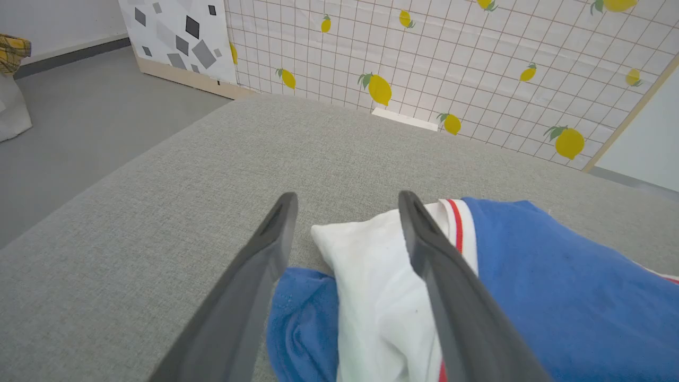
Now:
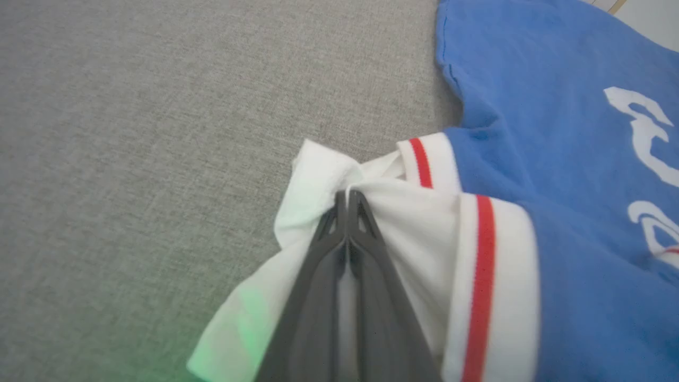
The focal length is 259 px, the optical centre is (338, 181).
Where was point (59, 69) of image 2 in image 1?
[192, 256]
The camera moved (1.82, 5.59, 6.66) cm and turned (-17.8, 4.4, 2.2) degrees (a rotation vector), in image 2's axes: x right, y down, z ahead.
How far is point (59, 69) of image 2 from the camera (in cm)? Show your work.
In image 1: (192, 256)
Lens distortion: too large to triangulate
Depth by eye: about 11.9 cm
